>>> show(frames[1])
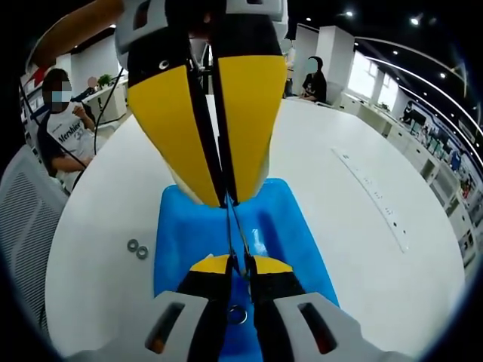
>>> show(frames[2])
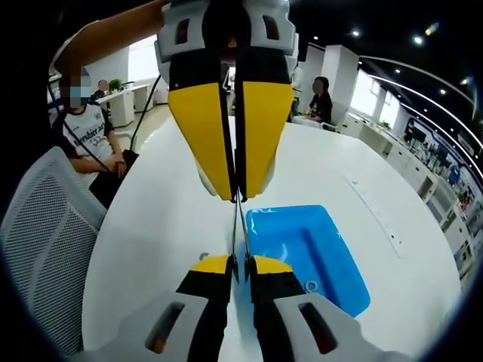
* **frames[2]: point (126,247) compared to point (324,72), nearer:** Point (126,247)
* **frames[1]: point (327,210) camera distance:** 21 centimetres
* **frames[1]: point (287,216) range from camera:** 15 centimetres
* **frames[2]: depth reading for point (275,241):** 22 centimetres
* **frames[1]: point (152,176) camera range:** 22 centimetres
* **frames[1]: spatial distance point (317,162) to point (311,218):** 14 centimetres
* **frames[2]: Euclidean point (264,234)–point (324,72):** 463 centimetres
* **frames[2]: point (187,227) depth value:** 22 centimetres
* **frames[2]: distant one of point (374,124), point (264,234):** Point (374,124)
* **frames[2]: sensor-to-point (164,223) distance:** 22 centimetres
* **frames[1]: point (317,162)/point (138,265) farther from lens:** Point (317,162)
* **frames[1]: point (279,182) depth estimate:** 16 centimetres
